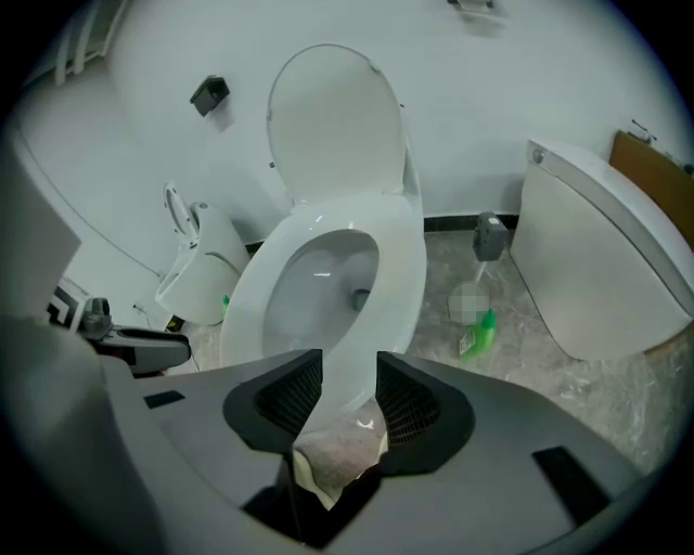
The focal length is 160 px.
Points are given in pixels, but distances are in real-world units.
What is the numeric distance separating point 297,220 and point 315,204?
0.235ft

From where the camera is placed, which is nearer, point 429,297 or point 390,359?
point 390,359

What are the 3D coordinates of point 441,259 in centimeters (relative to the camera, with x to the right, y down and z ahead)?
(41.9, -5.6, 67.3)

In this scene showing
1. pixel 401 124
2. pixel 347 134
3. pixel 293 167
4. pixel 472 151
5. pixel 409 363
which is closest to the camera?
pixel 409 363

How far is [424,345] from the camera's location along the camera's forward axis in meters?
0.475

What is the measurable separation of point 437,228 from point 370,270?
544 millimetres

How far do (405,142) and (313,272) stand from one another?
379mm

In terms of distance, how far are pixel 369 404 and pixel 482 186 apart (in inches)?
37.25

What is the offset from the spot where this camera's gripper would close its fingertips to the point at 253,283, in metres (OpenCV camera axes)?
(-0.181, -0.030, 0.194)

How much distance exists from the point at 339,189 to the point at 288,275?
258 millimetres

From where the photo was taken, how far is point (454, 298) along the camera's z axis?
18.52 inches

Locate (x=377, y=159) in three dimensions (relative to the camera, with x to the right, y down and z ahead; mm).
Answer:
(70, -262, 337)

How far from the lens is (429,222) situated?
767 mm

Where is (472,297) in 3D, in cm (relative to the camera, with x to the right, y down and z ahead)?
(38.7, 7.9, 43.7)

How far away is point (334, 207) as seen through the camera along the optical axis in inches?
15.19

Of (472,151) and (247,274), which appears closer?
(247,274)

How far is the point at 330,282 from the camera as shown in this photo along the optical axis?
1.543 feet

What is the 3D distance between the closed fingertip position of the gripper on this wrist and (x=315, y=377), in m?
0.024

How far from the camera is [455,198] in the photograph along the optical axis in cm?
63.8

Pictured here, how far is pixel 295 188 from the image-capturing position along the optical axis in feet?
1.403

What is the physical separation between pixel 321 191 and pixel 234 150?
2.422 ft

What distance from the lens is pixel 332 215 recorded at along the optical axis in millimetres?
377

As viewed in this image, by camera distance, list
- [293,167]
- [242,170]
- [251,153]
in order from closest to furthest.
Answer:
[293,167], [251,153], [242,170]

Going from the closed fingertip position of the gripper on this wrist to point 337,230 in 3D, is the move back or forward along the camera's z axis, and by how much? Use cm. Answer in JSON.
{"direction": "forward", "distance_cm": 25.8}

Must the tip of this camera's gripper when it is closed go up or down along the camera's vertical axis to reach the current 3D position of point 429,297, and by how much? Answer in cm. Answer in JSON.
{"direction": "down", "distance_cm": 4.3}

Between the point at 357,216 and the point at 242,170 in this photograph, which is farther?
the point at 242,170

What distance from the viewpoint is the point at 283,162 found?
0.388m
